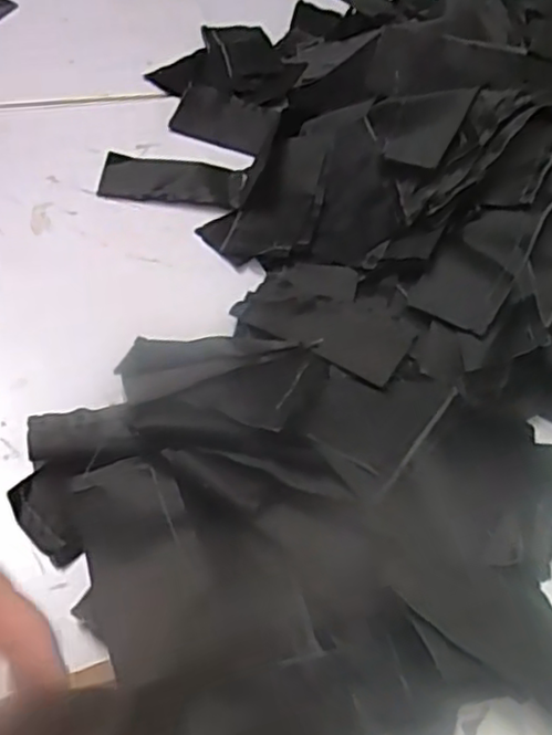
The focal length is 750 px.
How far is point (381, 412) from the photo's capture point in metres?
0.46

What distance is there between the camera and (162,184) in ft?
1.95

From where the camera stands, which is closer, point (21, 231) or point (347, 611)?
point (347, 611)

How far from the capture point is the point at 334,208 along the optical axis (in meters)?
0.56

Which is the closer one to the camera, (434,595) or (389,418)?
(434,595)

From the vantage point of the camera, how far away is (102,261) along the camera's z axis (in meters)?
0.54

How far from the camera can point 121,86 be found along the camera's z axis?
688 mm

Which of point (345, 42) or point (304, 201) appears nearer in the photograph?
point (304, 201)

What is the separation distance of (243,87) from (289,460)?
0.42m

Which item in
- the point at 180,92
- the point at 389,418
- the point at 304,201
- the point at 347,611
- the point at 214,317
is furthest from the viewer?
the point at 180,92

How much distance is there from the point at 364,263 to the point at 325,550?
218 millimetres

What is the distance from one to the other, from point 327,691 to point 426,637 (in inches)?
2.30

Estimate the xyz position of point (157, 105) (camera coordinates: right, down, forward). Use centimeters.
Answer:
(-11.0, -24.4, 67.0)

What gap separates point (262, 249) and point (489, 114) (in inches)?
7.16

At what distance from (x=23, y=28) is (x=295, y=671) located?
67.9cm

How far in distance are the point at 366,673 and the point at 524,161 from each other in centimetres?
34.3

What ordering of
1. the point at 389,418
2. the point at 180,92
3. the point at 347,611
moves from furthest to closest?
the point at 180,92 → the point at 389,418 → the point at 347,611

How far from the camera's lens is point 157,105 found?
670mm

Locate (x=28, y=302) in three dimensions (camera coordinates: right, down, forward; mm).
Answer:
(-174, -46, 511)

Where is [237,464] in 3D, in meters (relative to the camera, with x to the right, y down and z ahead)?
(-0.021, 0.051, 0.407)

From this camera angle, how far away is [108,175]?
0.60m

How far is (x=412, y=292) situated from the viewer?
0.52 meters

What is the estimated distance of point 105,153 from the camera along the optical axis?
2.000 feet
